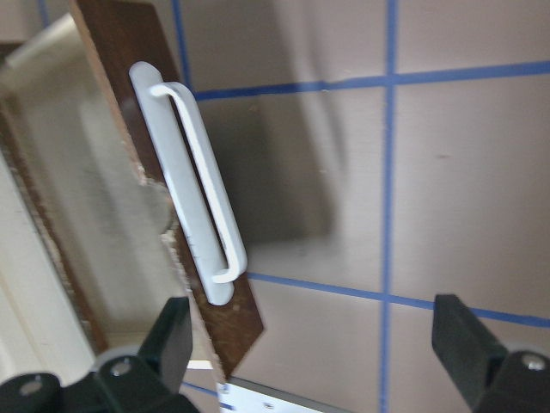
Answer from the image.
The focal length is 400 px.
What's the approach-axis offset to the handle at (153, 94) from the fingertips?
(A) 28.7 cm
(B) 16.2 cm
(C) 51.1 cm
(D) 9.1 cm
(B)
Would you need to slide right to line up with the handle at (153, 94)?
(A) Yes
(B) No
(B)
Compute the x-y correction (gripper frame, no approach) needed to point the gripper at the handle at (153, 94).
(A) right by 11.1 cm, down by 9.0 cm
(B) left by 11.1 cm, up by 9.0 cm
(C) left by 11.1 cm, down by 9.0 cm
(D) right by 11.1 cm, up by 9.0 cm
(B)
